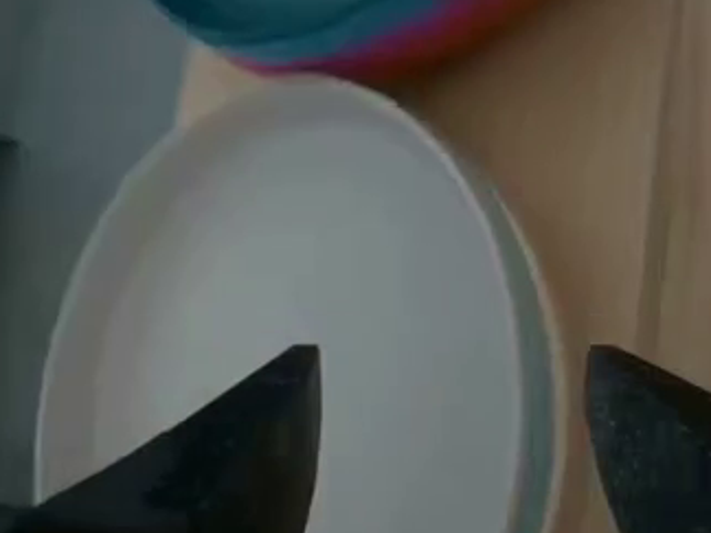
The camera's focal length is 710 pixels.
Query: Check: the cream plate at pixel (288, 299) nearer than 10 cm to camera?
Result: No
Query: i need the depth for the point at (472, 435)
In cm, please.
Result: ~17.5 cm
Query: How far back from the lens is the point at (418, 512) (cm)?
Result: ~18.3 cm
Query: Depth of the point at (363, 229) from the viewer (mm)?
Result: ~207 mm
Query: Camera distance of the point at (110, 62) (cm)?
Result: ~197.3 cm
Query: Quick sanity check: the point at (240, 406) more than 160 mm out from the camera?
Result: No
